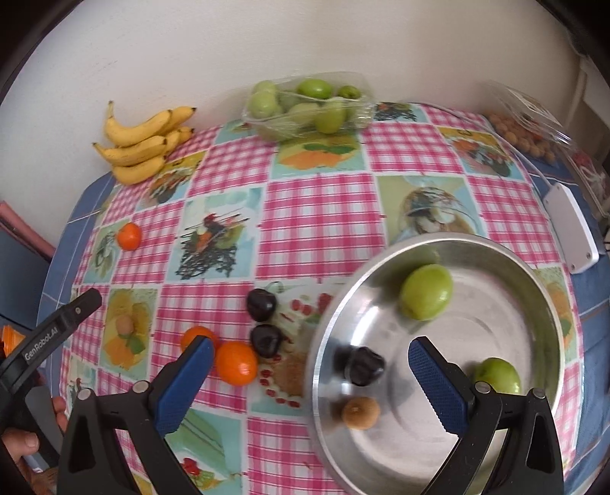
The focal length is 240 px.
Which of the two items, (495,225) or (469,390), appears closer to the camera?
(469,390)

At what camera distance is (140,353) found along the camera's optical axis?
0.20 m

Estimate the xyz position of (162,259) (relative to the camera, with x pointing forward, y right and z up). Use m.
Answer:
(0.251, -0.184, 0.011)

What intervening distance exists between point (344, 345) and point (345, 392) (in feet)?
0.13

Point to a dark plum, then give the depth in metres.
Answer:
[364,366], 0.151 metres

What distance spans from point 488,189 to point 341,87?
0.873 ft

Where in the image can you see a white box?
[570, 229]

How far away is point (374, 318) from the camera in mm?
182

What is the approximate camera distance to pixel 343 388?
161mm

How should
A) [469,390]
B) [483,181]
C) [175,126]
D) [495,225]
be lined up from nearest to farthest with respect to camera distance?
1. [469,390]
2. [495,225]
3. [483,181]
4. [175,126]

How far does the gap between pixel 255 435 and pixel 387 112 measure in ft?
1.49

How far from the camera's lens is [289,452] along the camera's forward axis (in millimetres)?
147

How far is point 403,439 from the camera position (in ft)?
0.45

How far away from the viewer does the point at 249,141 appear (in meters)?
0.32

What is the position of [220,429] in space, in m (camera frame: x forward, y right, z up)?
(0.162, -0.080, -0.144)

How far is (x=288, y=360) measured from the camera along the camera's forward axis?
18.3 centimetres

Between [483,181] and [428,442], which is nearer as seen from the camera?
[428,442]

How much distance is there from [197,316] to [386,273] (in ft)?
0.59

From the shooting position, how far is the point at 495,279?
166mm

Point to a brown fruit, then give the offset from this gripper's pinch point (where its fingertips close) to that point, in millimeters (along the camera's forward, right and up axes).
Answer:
[360, 413], offset (9, 35, -65)

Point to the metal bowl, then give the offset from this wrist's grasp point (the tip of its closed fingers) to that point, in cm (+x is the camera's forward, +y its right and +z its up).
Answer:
(496, 305), offset (3.5, 17.1, 0.3)
